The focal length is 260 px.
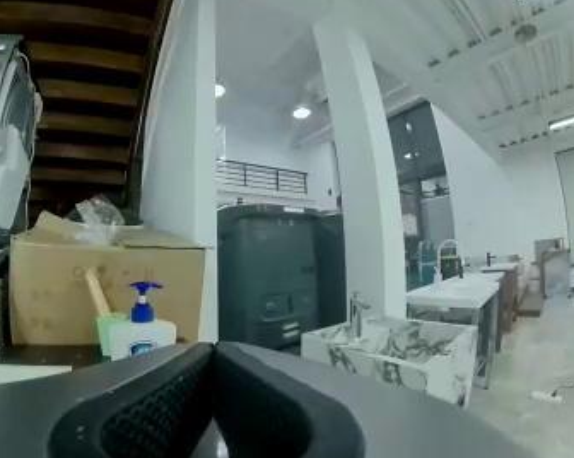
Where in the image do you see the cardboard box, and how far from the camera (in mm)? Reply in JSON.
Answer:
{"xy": [50, 294], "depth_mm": 445}

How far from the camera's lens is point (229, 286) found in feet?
4.04

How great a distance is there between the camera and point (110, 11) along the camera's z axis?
112.2 centimetres

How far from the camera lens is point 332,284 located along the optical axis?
5.177 feet

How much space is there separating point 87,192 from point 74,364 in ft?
7.76

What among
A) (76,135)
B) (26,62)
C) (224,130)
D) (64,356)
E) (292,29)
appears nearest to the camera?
(64,356)

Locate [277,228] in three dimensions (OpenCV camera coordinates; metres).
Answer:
(-0.045, -0.004, 1.292)

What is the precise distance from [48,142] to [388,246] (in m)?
2.65

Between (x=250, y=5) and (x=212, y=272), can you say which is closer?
(x=212, y=272)

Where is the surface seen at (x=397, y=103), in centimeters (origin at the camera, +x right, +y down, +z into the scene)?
(278.2, -295.5, 595.9)

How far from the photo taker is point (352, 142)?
1413 mm

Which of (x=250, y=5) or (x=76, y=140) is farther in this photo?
(x=250, y=5)

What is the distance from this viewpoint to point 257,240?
121.8 cm

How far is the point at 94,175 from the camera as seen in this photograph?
194.6cm

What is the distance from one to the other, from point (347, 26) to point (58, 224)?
197.0 centimetres

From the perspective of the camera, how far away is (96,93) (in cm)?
144.3

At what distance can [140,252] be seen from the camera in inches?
23.04

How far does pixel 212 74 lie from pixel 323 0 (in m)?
1.07
